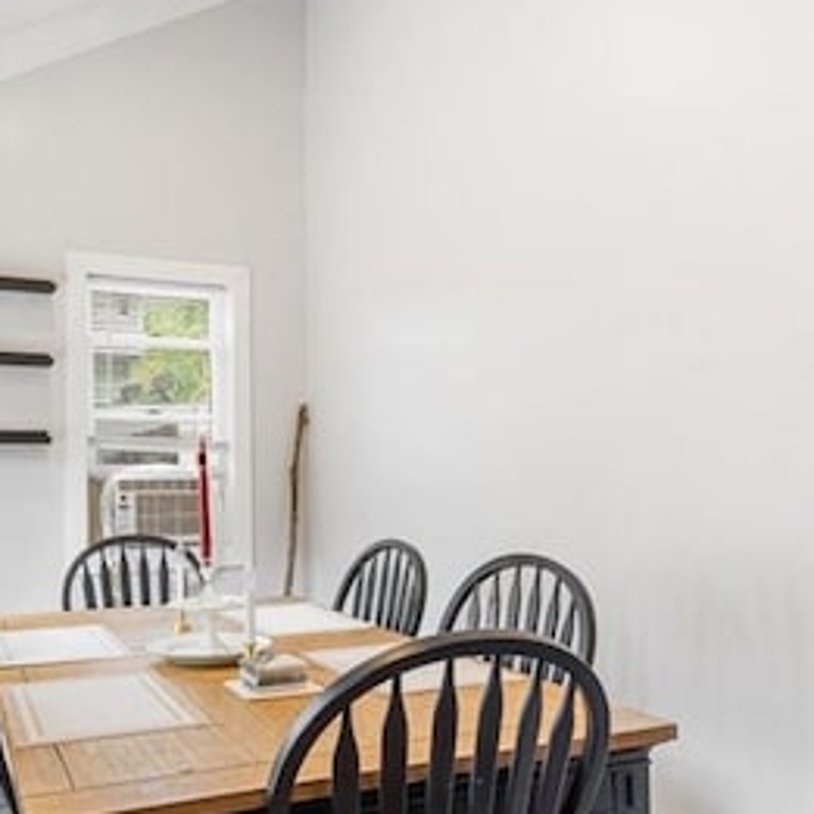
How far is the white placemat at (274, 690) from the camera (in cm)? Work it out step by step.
Endpoints: (224, 687), (324, 688)
Actual size ≈ 19.1 cm
Size in pixels = √((324 − 224)² + (688 − 687)²) = 100 px
Focal length ≈ 960 px
Depth = focal length × actual size / size in pixels = 960 × 19.1 / 100 = 183.4 cm
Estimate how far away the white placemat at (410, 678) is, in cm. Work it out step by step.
Endpoints: (307, 654), (484, 684)
Actual size ≈ 38.1 cm
Size in pixels = √((484 − 307)² + (684 − 654)²) = 180 px
Depth = focal length × actual size / size in pixels = 960 × 38.1 / 180 = 203.2 cm
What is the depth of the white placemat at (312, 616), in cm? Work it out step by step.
Endpoints: (256, 630), (368, 623)
Actual size ≈ 30.8 cm
Size in pixels = √((368 − 256)² + (630 − 623)²) = 112 px
Depth = focal length × actual size / size in pixels = 960 × 30.8 / 112 = 264.0 cm
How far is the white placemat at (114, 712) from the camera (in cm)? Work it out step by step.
Endpoints: (4, 717), (186, 699)
Actual size ≈ 32.6 cm
Size in pixels = √((186 − 4)² + (717 − 699)²) = 183 px
Depth = focal length × actual size / size in pixels = 960 × 32.6 / 183 = 171.0 cm
